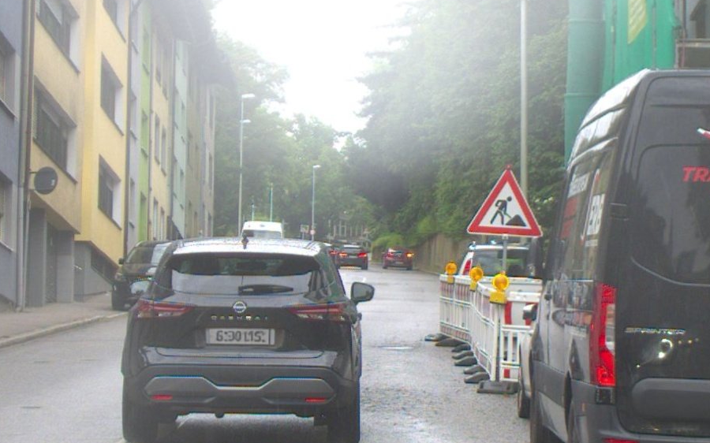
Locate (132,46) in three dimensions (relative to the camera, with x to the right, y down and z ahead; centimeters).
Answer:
(-613, -479, 7428)

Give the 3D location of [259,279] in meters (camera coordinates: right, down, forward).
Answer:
(-0.69, 0.42, 19.65)

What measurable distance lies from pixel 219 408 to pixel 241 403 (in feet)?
0.67

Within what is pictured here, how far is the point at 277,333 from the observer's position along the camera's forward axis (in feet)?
64.6

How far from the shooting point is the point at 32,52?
57021 mm

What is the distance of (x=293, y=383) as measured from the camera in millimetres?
19715

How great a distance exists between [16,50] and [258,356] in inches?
1354

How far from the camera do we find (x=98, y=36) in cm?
6790

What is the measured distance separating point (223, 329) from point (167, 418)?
2.53 ft

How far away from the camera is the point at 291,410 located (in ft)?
64.7

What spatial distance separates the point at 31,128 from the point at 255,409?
36557 millimetres

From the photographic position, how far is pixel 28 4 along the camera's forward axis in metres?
55.3

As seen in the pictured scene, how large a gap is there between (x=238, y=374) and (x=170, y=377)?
49 centimetres

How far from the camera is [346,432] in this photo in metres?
20.2

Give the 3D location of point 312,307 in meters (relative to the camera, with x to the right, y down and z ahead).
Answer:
(-0.31, 0.62, 19.74)

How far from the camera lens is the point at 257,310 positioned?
64.5 feet

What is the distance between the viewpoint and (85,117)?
2592 inches
